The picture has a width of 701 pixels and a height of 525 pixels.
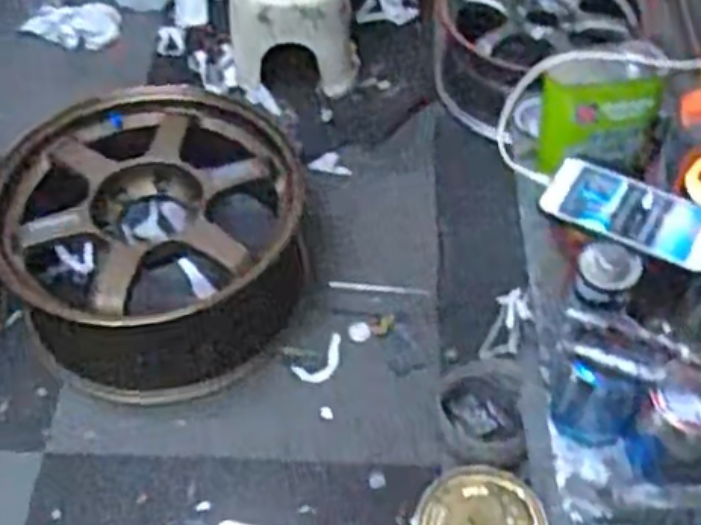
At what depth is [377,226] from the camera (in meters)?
1.87

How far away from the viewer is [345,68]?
2.00 meters

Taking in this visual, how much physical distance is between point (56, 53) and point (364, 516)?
118.5 cm

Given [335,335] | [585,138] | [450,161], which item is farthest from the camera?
[450,161]

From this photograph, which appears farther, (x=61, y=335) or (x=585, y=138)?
(x=61, y=335)

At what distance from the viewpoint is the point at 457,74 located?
1951 mm

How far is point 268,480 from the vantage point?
142.8 cm

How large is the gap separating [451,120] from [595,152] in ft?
3.17

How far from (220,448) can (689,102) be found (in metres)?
0.88

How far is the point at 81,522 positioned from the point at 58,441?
138mm

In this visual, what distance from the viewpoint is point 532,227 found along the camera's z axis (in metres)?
1.01

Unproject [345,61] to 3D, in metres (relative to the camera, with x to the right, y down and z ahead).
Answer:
(-0.009, -0.422, 1.986)

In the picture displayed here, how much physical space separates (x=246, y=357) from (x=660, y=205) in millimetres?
850

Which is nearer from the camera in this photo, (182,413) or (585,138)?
(585,138)

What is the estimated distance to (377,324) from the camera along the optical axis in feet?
5.19

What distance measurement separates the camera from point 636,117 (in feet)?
2.98

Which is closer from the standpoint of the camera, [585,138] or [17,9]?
[585,138]

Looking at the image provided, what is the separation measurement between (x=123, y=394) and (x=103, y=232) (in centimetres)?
25.5

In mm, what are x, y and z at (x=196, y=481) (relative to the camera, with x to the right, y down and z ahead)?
(-229, 325, 1429)

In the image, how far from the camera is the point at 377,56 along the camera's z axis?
80.74 inches

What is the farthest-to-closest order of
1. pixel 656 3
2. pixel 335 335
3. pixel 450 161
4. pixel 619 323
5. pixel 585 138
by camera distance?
pixel 656 3 → pixel 450 161 → pixel 335 335 → pixel 585 138 → pixel 619 323

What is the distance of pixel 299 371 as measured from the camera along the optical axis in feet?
5.05

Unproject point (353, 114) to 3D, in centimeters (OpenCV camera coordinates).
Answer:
(0.6, -30.4, 194.3)
